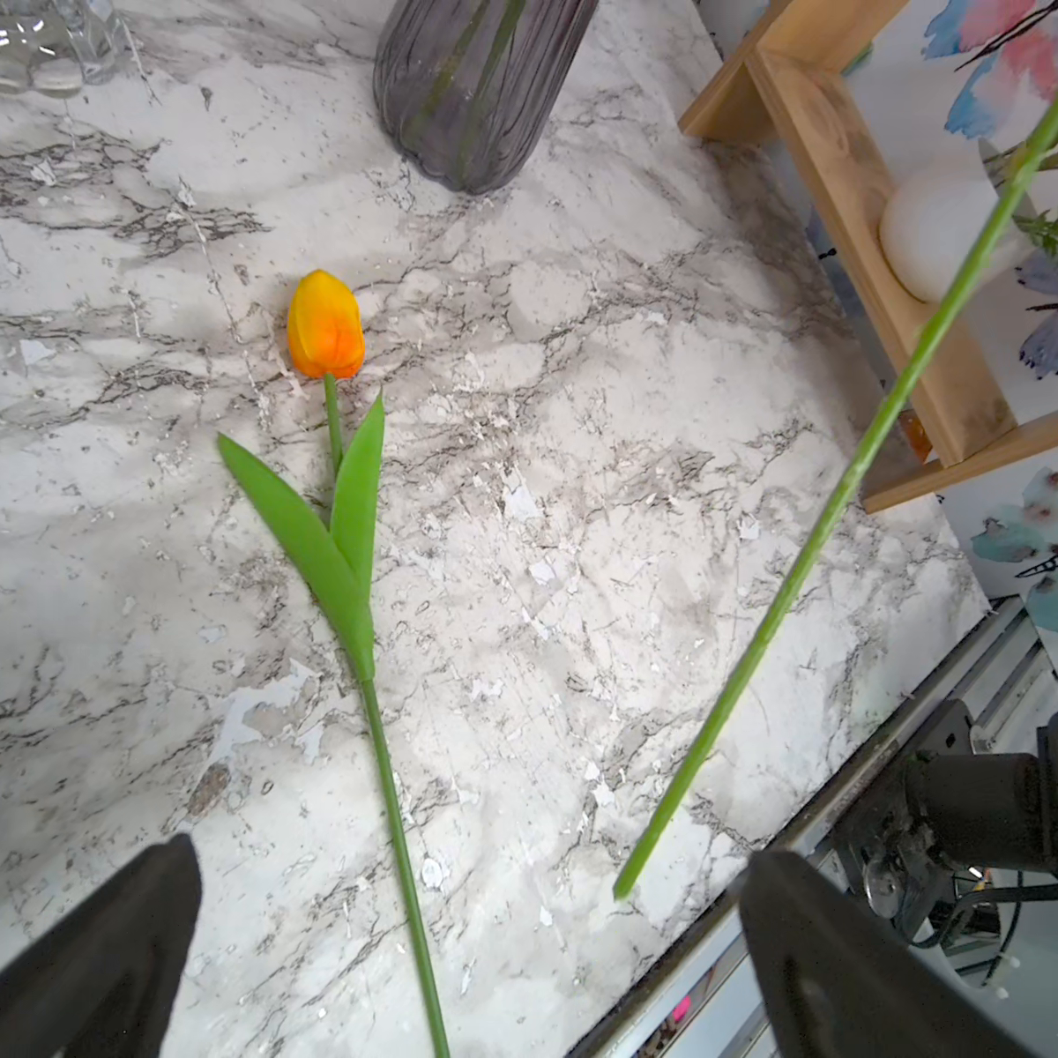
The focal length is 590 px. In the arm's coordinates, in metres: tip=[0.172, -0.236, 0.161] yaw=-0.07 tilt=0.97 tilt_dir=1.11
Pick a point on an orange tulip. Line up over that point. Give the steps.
Orange tulip: at (328, 343)
Spot straight below the gripper: (268, 839)
Gap right in the picture ~ -0.006 m, ignoring height (the point only appears right of the landing spot because of the viewpoint)
Gap up in the picture ~ 0.182 m
Picture right, in the arm's axes = (cos(yaw), sin(yaw)) = (cos(-0.07), sin(-0.07)) = (0.998, -0.070)
Picture up, in the arm's axes = (-sin(yaw), cos(yaw)) = (0.070, 0.998)
Move = gap right * picture right + gap up * picture up = -0.006 * (0.998, -0.070) + 0.182 * (0.070, 0.998) = (0.007, 0.182) m
Goal = tip + move = (0.172, -0.236) + (0.007, 0.182) = (0.179, -0.054) m
Length of the move = sqrt(0.007**2 + 0.182**2) = 0.182 m
Lined up already (within 0.02 m)? 0.182 >= 0.02, so no
